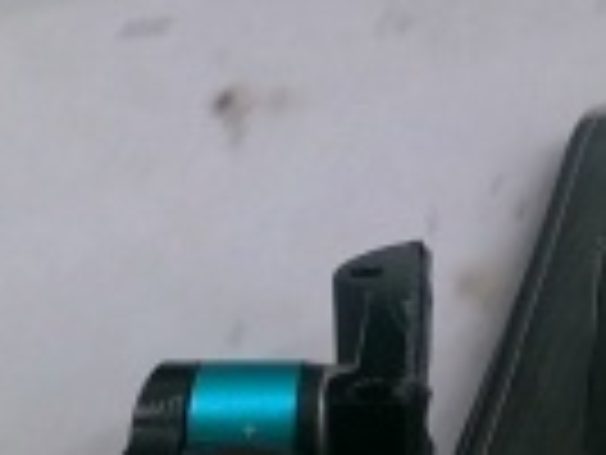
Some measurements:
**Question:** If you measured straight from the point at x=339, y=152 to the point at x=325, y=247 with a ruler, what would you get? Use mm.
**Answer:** My estimate is 20 mm.

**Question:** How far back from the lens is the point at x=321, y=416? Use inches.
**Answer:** 3.1 in.

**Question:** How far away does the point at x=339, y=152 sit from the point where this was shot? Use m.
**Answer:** Approximately 0.167 m.

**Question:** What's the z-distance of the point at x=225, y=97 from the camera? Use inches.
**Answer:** 6.7 in or so.

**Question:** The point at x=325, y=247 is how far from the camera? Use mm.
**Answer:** The depth is 154 mm.

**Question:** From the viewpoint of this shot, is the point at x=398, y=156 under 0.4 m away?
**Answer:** Yes.

